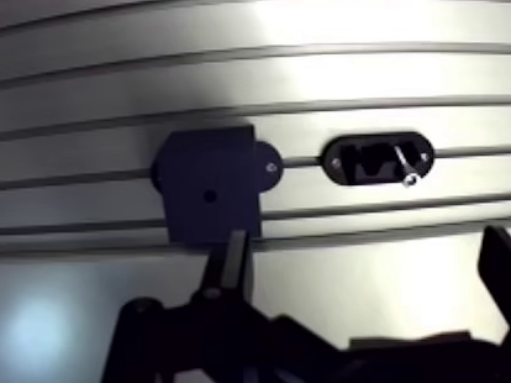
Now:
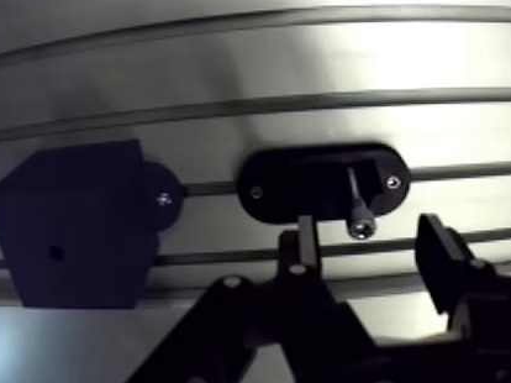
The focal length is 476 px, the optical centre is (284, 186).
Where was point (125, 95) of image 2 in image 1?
[245, 94]
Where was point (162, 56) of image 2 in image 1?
[274, 68]
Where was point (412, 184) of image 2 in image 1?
[435, 160]
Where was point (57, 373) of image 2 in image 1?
hidden
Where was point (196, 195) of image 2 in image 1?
[292, 166]
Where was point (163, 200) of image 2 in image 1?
[270, 168]
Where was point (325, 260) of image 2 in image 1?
[376, 213]
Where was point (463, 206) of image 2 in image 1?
[468, 176]
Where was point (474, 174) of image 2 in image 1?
[474, 154]
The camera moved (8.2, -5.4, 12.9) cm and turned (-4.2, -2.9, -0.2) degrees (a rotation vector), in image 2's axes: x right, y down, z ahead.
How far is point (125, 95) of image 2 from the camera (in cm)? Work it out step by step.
Same point in image 1: (245, 94)
Lens distortion: too large to triangulate
Depth by eye: about 26.8 cm
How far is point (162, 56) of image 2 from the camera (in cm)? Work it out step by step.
Same point in image 1: (274, 68)
Lens distortion: too large to triangulate
Depth by eye: about 25.9 cm
